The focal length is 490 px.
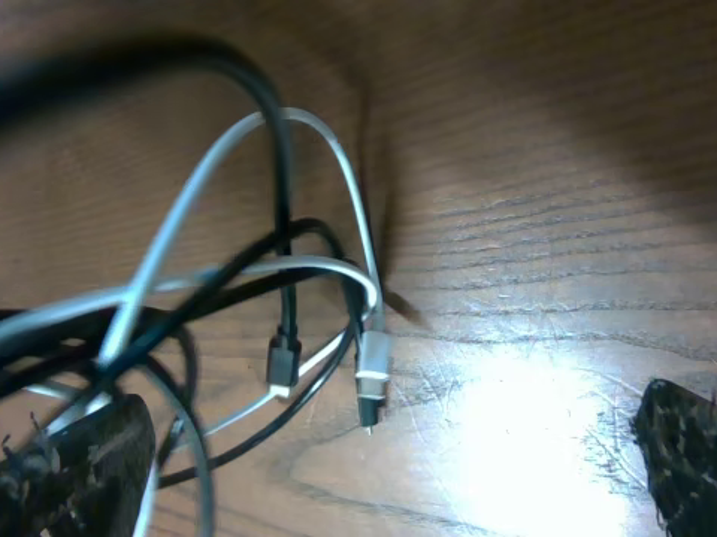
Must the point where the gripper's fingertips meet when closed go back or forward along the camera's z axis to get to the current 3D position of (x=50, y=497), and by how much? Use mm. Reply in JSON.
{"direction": "back", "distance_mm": 24}

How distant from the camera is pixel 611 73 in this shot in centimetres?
13.5

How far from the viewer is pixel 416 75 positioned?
0.530 ft

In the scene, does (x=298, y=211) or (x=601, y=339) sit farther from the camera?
(x=298, y=211)

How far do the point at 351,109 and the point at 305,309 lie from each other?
0.082 metres

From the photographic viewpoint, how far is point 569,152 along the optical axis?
14.4 cm

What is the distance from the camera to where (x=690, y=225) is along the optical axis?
133 millimetres

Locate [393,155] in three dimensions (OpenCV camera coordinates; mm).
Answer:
(13, -40, 171)

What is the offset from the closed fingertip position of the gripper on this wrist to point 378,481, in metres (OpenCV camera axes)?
(0.004, 0.055, 0.108)

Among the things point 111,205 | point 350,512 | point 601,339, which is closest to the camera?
point 601,339

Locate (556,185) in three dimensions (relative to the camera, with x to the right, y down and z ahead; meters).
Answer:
(0.062, -0.026, 0.148)

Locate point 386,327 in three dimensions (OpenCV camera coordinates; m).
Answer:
(0.011, 0.023, 0.186)

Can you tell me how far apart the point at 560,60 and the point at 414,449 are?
0.486ft

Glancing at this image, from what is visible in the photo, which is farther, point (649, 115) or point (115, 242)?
point (115, 242)

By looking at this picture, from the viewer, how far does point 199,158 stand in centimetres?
21.2

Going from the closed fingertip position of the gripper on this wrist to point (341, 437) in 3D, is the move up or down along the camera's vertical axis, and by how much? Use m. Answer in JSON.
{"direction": "down", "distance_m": 0.038}

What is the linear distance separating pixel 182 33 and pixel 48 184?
0.123 meters

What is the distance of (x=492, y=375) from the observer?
170 millimetres

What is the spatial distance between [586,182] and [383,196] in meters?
0.068

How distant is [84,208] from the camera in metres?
0.255

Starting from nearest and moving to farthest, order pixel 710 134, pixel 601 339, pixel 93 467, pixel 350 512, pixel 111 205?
pixel 93 467, pixel 710 134, pixel 601 339, pixel 350 512, pixel 111 205

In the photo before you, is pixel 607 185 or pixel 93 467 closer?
pixel 93 467

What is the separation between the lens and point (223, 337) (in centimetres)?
22.8

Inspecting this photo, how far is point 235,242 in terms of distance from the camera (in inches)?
8.36

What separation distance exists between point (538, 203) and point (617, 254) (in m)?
0.028

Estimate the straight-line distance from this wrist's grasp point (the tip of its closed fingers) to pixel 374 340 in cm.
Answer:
8.8

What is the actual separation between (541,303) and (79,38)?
238mm
